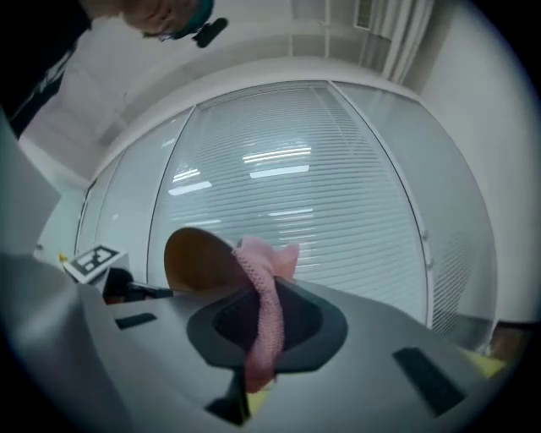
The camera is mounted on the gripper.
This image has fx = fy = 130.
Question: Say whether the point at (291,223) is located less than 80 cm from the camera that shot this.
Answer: Yes.

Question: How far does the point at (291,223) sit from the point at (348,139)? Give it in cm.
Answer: It comes to 44.4 cm.

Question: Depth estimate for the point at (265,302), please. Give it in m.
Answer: Maybe 0.097 m.

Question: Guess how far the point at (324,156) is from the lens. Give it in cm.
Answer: The depth is 43.4 cm.

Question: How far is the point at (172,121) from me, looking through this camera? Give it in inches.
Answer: Estimated at 29.1 in.

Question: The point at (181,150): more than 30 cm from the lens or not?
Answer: Yes.

